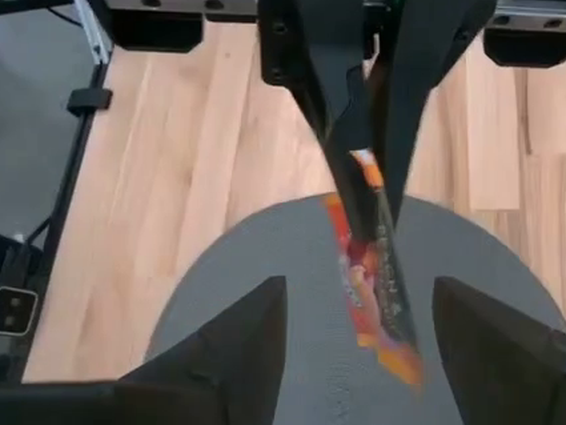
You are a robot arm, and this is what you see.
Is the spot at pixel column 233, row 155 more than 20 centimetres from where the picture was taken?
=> yes
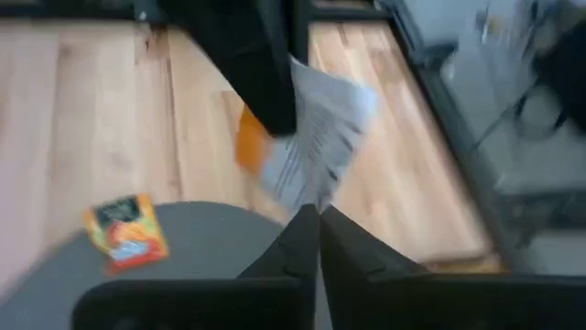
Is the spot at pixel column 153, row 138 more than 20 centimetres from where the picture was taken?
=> yes
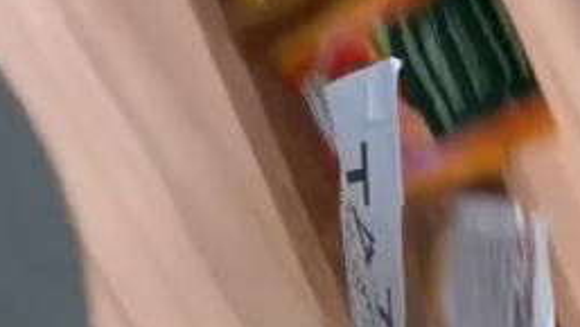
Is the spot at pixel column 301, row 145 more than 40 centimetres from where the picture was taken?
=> no
